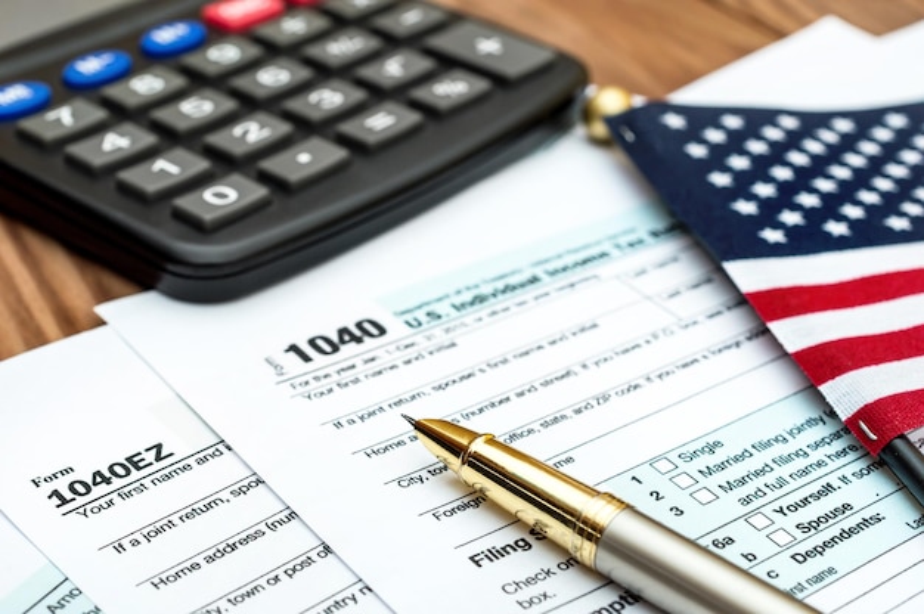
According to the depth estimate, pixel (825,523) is 0.276 metres from the camera.
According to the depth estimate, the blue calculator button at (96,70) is 0.353 metres from the camera.
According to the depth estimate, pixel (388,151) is 0.336 metres from the camera.
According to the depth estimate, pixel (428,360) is 0.307 metres from the camera.
